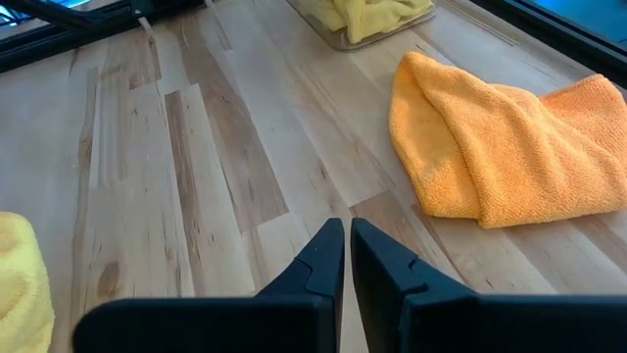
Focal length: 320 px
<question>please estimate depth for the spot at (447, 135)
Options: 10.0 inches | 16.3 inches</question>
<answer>10.0 inches</answer>
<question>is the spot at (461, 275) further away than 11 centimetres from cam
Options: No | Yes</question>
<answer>Yes</answer>
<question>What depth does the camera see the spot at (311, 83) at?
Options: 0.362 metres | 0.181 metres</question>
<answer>0.362 metres</answer>
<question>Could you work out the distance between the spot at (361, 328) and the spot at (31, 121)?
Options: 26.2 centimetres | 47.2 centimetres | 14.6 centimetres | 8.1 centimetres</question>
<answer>47.2 centimetres</answer>
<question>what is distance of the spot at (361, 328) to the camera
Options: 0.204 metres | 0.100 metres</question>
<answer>0.204 metres</answer>
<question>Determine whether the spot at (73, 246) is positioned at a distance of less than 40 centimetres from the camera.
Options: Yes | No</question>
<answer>Yes</answer>
